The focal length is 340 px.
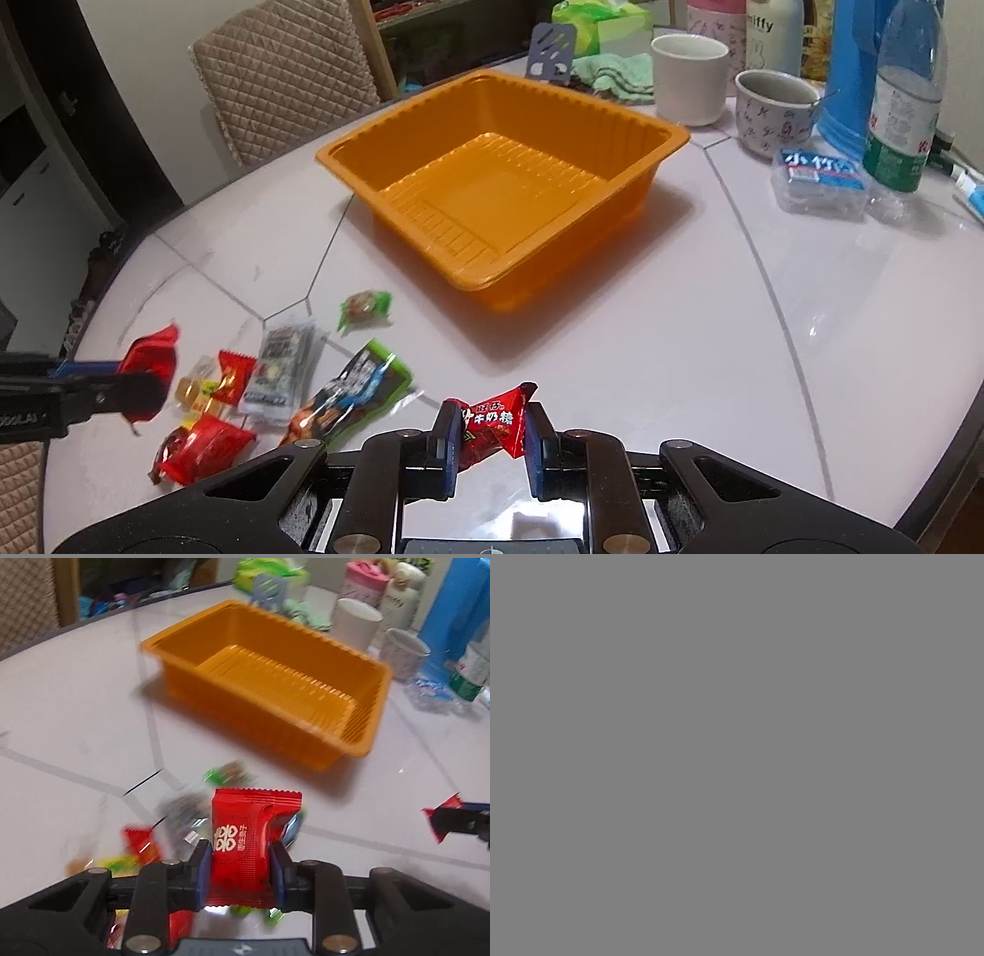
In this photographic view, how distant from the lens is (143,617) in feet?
1.783

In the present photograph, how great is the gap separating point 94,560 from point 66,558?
0.425m

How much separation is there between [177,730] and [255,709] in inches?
3.68

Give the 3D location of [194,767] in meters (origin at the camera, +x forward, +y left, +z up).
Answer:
(0.341, 0.051, -0.011)

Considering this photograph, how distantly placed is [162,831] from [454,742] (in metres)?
0.459

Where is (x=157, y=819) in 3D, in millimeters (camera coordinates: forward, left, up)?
(294, 80, -56)

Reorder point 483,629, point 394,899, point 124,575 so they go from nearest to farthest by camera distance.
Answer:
point 394,899, point 483,629, point 124,575

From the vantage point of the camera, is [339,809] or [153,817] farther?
[339,809]

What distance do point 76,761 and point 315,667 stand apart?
34.7 cm

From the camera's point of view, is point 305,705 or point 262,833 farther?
point 305,705

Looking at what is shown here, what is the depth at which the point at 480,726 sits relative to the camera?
20.65 inches

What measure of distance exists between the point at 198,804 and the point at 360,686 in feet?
0.998

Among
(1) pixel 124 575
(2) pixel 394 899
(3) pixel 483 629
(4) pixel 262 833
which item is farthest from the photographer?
(1) pixel 124 575

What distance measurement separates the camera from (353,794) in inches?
14.04

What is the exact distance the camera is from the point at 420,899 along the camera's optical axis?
0.077m

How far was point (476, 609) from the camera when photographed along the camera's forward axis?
0.446 metres

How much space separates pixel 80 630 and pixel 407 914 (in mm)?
580

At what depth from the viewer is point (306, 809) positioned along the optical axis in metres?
0.332

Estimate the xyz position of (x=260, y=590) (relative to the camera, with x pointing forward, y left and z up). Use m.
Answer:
(0.537, -0.027, 0.293)

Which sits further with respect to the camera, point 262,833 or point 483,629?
point 483,629

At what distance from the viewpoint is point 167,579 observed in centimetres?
125.4

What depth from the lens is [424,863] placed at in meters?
0.310

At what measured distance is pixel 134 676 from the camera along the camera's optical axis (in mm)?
425
